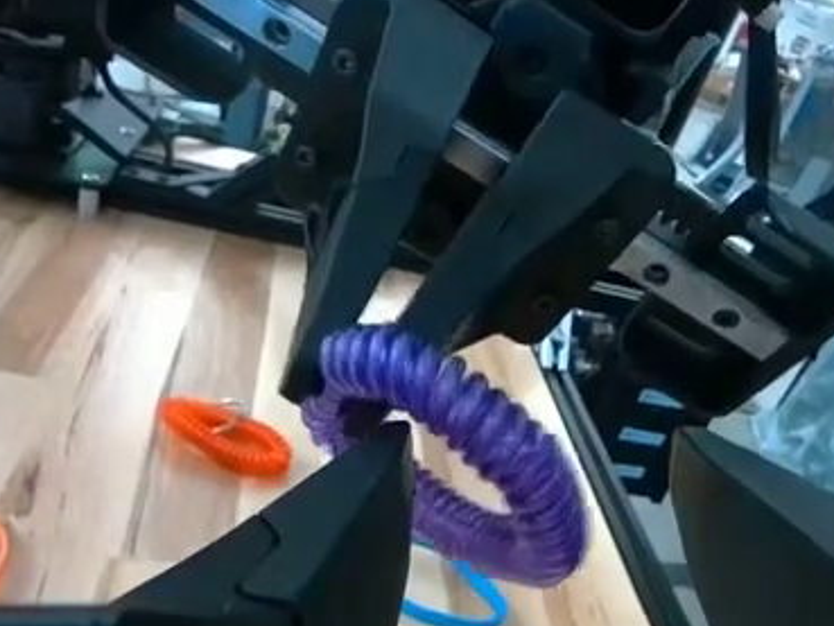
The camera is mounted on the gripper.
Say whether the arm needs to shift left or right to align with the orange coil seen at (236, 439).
left
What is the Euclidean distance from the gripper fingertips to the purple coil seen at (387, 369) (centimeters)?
2.9 cm
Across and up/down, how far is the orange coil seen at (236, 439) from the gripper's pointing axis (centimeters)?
left: 12.0 cm; down: 10.1 cm
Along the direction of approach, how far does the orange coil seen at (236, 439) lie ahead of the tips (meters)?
0.201 m
